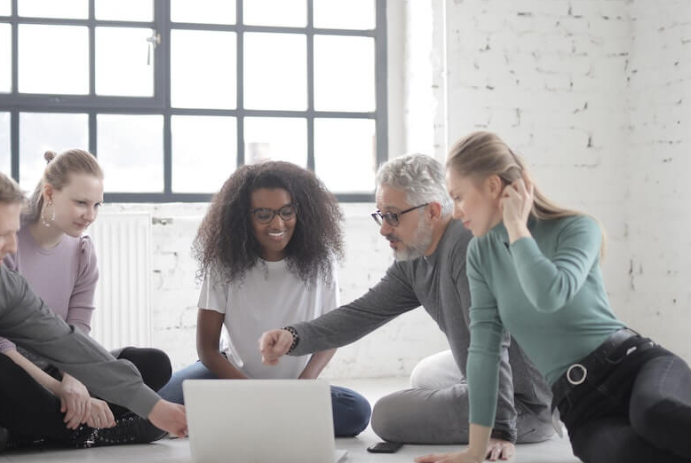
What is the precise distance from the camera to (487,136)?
2.88 m

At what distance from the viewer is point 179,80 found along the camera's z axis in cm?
564

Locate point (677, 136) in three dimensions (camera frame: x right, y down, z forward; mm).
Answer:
(1635, -473, 5834)

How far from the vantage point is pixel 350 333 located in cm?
341

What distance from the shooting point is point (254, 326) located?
3556 millimetres

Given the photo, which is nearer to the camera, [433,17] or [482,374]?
[482,374]

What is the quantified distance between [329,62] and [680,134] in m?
1.78

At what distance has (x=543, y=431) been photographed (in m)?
3.43

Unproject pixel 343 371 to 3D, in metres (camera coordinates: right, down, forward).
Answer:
(-0.01, 0.69, 5.72)

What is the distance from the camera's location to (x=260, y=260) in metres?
3.58

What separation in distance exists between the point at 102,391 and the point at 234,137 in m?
2.75

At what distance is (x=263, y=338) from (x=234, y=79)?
2.73 metres

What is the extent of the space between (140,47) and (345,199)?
1287mm

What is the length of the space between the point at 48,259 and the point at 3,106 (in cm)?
202

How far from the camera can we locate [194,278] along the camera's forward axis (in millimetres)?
5469

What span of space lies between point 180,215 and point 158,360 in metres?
2.08

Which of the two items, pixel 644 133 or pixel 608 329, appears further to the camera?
pixel 644 133

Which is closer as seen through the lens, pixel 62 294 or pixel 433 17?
pixel 62 294

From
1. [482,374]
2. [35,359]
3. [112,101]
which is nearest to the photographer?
[482,374]

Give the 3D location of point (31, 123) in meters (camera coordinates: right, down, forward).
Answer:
(-1.47, -0.51, 5.34)

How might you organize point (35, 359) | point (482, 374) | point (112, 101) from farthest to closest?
point (112, 101) > point (35, 359) > point (482, 374)

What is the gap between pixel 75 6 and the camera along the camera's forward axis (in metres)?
5.39

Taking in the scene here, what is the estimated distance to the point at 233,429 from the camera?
114 inches
